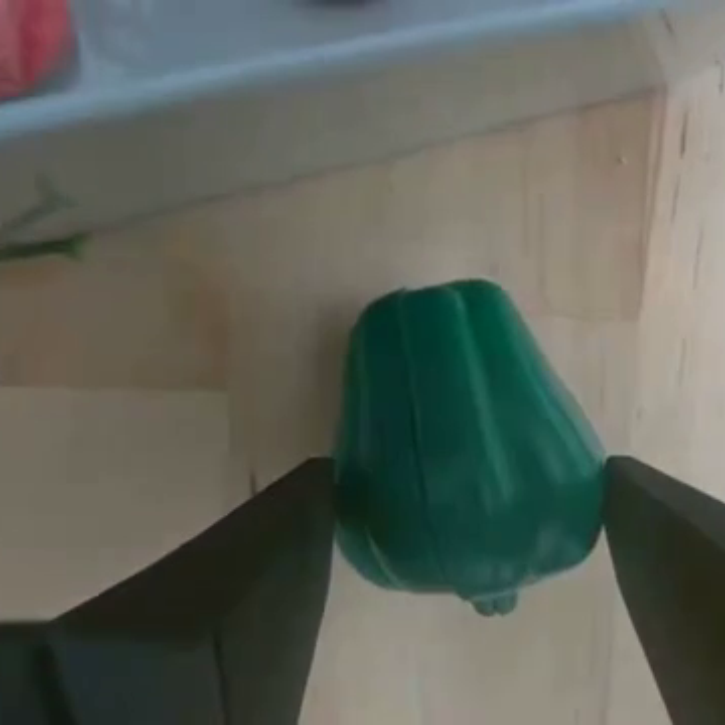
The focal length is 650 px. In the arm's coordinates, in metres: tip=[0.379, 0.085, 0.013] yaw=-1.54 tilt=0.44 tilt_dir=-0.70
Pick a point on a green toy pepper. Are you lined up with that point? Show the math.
Green toy pepper: at (468, 444)
Spot straight below the gripper: (480, 477)
Error right in the image ~ -0.006 m
Error up in the image ~ 0.007 m
Image right, in the arm's axes = (cos(yaw), sin(yaw)) = (cos(-1.54), sin(-1.54)) = (0.031, -1.000)
Image up, in the arm's axes = (-sin(yaw), cos(yaw)) = (1.000, 0.031)
Move = error right * image right + error up * image up = -0.006 * (0.031, -1.000) + 0.007 * (1.000, 0.031) = (0.007, 0.006) m
Goal = tip + move = (0.379, 0.085) + (0.007, 0.006) = (0.386, 0.091) m
Distance to move = sqrt(0.007**2 + 0.006**2) = 0.009 m
Lined up (within 0.02 m)? 0.009 < 0.02, so yes
